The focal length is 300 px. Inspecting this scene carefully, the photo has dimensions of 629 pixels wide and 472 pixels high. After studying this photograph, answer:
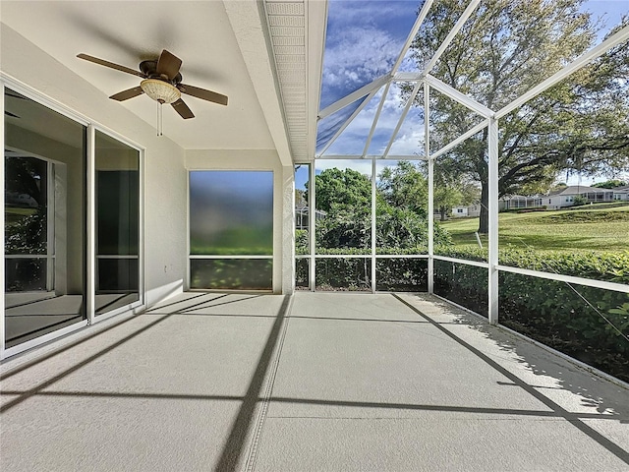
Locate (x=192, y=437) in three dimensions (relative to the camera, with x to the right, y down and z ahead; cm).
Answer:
(-72, 119, 179)

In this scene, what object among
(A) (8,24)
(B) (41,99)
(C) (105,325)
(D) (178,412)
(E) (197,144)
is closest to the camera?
(D) (178,412)

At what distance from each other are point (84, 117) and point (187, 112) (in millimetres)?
1244

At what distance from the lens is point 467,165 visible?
4980 mm

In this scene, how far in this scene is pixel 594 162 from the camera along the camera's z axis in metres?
2.76

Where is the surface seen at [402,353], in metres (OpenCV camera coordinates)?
(0.89, 1.19, 3.08)

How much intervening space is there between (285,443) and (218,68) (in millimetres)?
3347

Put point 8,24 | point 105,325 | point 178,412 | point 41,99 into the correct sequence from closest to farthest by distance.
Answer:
1. point 178,412
2. point 8,24
3. point 41,99
4. point 105,325

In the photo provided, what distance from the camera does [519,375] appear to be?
2613 millimetres

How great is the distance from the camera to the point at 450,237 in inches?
222

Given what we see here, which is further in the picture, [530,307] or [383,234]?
[383,234]

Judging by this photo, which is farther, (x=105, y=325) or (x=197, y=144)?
(x=197, y=144)

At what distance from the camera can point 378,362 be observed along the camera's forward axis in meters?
2.85

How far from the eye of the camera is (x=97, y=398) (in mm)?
2209

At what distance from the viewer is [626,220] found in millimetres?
2506

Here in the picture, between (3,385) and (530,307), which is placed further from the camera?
(530,307)

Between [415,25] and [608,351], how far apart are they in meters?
3.69

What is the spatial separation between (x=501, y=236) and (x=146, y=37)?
14.9 feet

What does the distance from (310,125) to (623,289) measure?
3618 millimetres

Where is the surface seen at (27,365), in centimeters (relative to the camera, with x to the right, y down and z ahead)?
(-258, 116, 272)

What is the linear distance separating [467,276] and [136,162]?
561 centimetres

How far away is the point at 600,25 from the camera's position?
252cm

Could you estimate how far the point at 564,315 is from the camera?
311 centimetres
